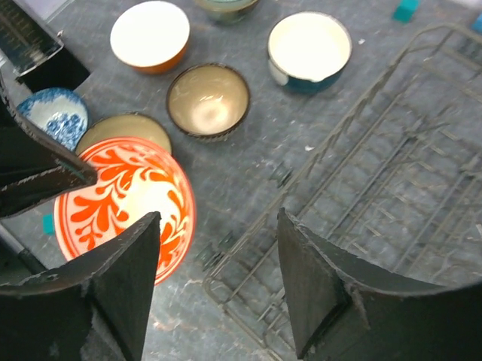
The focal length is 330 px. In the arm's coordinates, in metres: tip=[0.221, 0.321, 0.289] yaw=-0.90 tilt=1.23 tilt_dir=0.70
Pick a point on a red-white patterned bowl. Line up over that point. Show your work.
Red-white patterned bowl: at (123, 204)
Spot straight below the gripper: (241, 269)
Gap right in the picture ≈ -0.095 m
Gap up in the picture ≈ 0.042 m
Picture right, in the arm's axes = (cos(yaw), sin(yaw)) = (cos(-0.90), sin(-0.90)) = (0.622, -0.783)
Picture up, in the arm's axes = (-sin(yaw), cos(yaw)) = (0.783, 0.622)
Move = gap right · picture right + gap up · picture up = -0.095 · (0.622, -0.783) + 0.042 · (0.783, 0.622) = (-0.026, 0.101) m
New position = tip + move = (0.221, 0.321) + (-0.026, 0.101) = (0.195, 0.422) m
Distance to move = √((-0.026)² + 0.101²) = 0.104 m
Lined up to begin with (within 0.02 m)? 0.104 ≥ 0.02, so no
